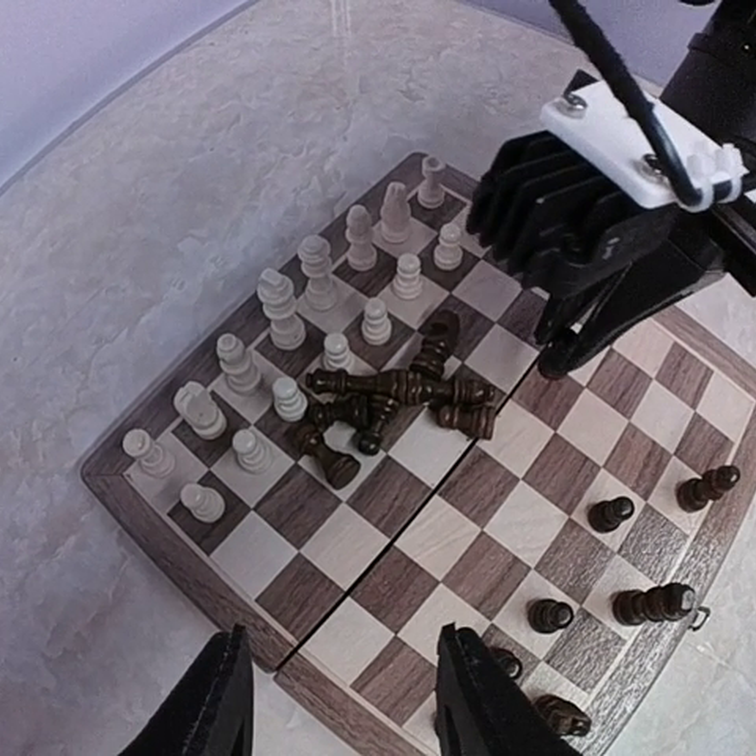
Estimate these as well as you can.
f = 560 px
Please report the left/right offset of the checked wooden chessboard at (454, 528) from the gripper.
Close to 5.3 cm right.
Robot, is the round-headed dark pawn at (548, 615) under 30 cm from your finger tips?
yes
Along the direction of approach, how far does the checked wooden chessboard lie ahead of the tips?
Approximately 12.6 cm.
